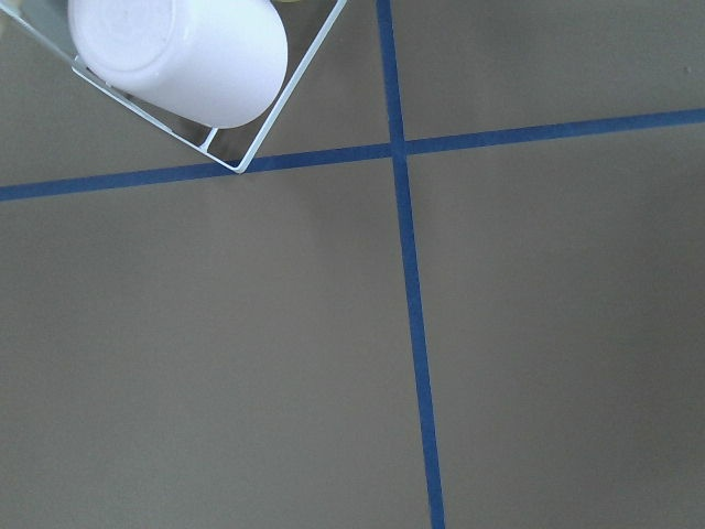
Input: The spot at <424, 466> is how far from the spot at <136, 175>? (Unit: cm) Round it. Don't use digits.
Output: Twenty-nine centimetres
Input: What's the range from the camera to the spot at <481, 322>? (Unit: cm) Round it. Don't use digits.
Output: Thirty-six centimetres
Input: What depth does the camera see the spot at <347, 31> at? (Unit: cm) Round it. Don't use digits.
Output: Thirty-six centimetres
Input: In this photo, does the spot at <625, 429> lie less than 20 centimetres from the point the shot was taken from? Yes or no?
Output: No
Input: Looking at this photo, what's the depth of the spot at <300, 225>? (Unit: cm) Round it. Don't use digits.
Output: Thirty-six centimetres
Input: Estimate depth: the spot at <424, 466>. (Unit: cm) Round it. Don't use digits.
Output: Thirty-six centimetres
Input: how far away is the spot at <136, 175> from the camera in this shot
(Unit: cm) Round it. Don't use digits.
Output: Thirty-six centimetres
